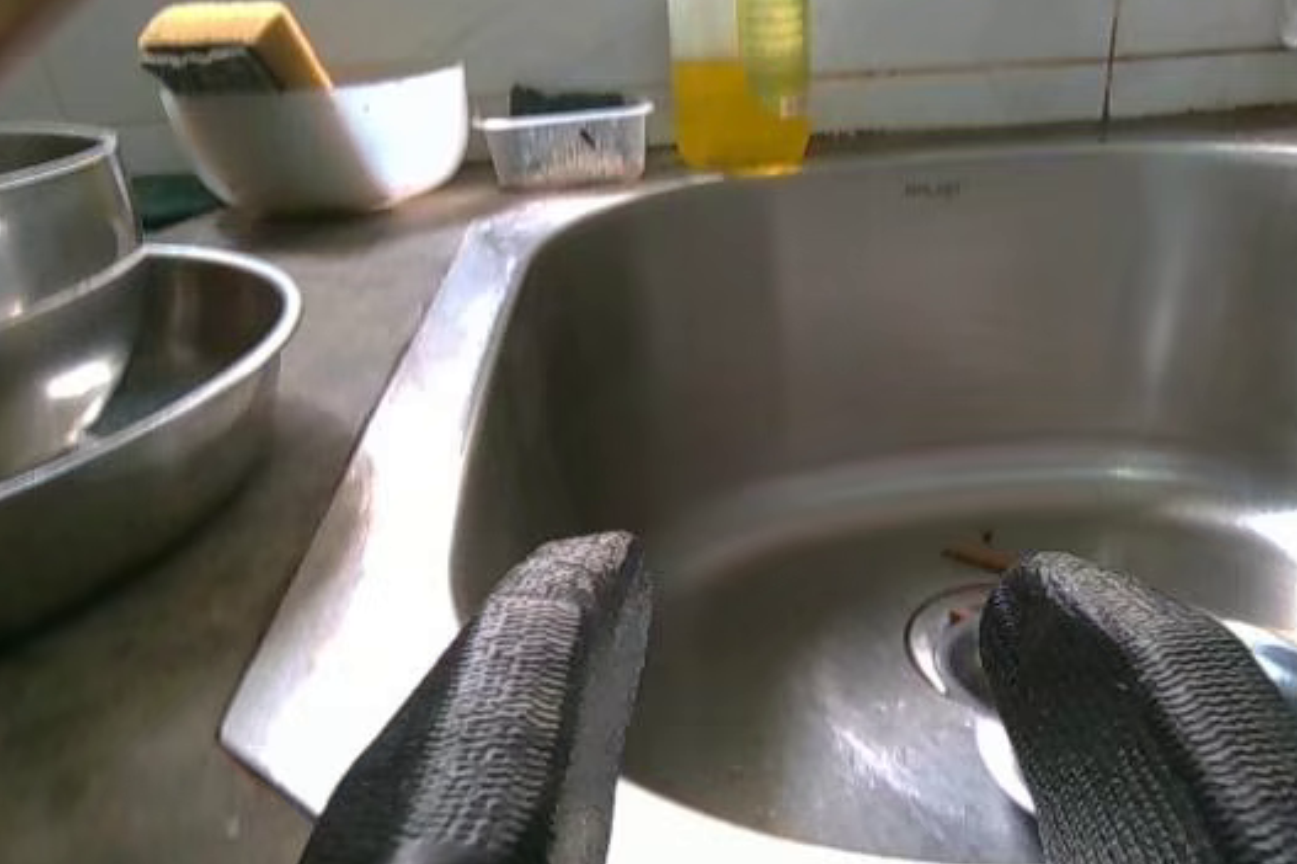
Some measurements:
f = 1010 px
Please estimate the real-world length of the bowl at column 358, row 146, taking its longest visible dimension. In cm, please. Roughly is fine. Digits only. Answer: 11
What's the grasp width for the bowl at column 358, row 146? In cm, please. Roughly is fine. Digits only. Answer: 5
